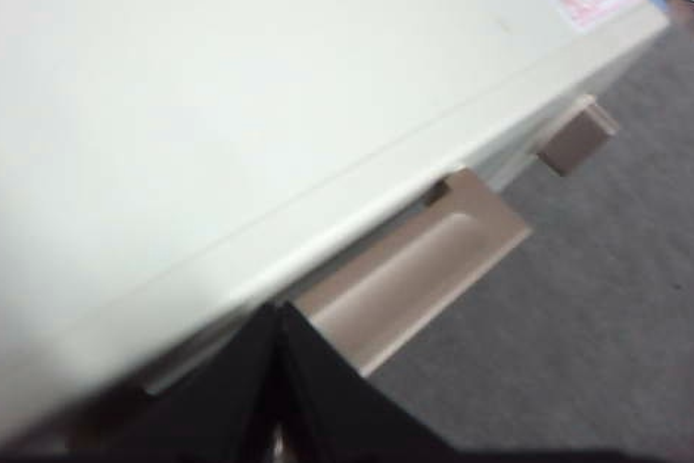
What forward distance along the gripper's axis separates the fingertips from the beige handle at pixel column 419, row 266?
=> 4.5 cm.
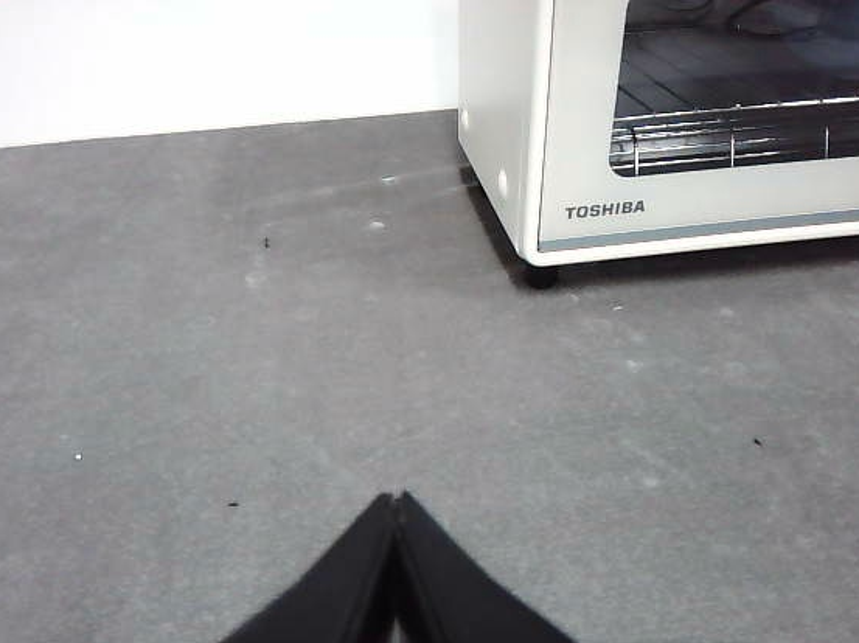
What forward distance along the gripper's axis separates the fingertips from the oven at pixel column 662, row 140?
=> 25.4 cm.
